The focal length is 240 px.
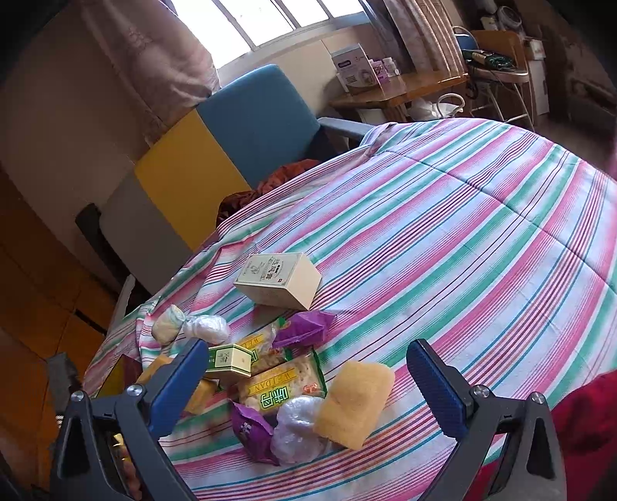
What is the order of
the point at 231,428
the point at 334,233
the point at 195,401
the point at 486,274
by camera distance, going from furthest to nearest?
the point at 334,233 > the point at 195,401 > the point at 231,428 > the point at 486,274

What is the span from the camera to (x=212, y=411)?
241 millimetres

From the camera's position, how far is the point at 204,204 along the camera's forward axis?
872 mm

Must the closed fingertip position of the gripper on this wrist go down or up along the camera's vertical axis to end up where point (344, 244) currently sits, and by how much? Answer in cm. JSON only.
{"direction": "up", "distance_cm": 7.0}

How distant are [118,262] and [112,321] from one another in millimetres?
391

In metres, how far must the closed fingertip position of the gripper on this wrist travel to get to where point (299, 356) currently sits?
0.109

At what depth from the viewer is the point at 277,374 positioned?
0.721ft

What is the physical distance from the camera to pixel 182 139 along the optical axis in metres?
0.743

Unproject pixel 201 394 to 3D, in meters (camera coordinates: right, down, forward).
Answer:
(-0.130, 0.154, 0.244)

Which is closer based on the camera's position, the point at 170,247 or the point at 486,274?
the point at 486,274

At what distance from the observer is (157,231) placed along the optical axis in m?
0.887

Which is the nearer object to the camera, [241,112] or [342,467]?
[342,467]

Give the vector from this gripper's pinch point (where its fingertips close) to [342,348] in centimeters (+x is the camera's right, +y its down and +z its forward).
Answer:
(3.4, 4.3, 9.7)

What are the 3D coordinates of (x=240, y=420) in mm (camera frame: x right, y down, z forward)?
(-59, 134, 173)

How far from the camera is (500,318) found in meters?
0.157

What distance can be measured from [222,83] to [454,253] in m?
1.135

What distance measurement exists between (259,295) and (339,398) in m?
0.185

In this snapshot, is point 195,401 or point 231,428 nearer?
point 231,428

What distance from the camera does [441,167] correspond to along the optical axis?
320 millimetres

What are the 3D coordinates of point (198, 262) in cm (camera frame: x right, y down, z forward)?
(-21.1, -1.3, 42.6)

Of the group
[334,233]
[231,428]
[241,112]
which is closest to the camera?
[231,428]

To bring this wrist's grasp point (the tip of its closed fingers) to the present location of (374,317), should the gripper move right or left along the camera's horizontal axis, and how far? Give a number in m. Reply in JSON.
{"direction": "right", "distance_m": 0.068}

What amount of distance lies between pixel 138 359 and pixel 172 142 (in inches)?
31.73

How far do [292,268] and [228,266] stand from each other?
0.207 meters

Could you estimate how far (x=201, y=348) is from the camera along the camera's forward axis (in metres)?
0.101

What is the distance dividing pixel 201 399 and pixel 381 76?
128.9cm

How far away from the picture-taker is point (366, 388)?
138 mm
